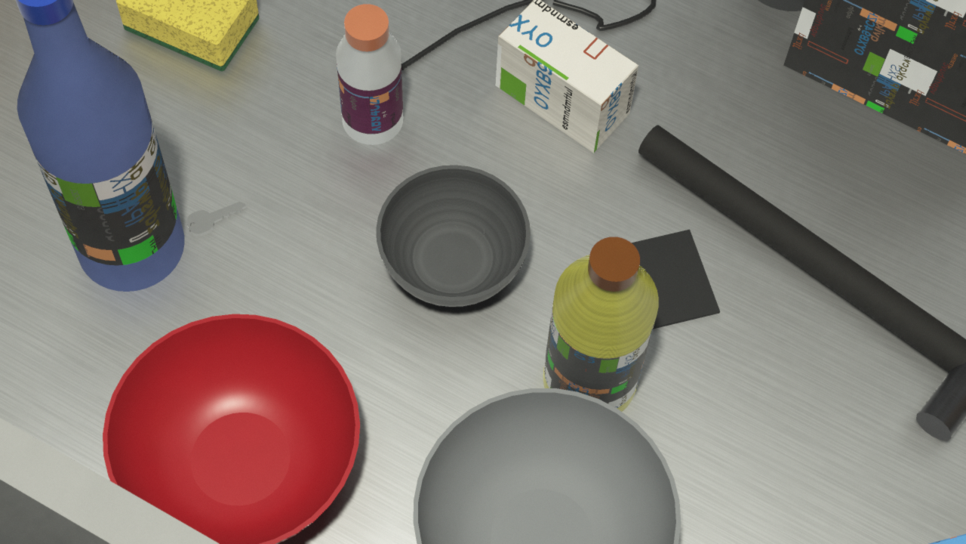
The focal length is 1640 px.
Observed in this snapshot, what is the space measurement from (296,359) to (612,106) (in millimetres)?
291

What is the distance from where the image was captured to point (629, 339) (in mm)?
1005

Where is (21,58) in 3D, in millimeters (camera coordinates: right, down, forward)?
(-347, -160, 1236)

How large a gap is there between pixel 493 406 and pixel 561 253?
0.515 feet

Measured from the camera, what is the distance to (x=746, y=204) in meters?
1.166

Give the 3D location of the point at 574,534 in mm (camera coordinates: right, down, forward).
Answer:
(60, 171, 1073)

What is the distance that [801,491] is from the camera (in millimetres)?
1095

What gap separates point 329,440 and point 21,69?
1.276 feet

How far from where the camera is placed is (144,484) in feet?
3.482

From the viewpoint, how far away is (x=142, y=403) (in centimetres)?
107.8

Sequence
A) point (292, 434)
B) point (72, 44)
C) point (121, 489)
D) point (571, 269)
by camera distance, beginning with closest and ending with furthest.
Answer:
point (121, 489), point (72, 44), point (571, 269), point (292, 434)

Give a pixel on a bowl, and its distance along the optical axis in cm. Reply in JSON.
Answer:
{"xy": [453, 235], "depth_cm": 117.2}

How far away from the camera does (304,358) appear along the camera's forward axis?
1.090m

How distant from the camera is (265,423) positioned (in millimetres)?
1103

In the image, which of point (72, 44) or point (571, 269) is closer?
point (72, 44)

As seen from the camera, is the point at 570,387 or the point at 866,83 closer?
the point at 570,387

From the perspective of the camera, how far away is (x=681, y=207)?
1192 millimetres

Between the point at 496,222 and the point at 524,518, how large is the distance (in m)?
0.216
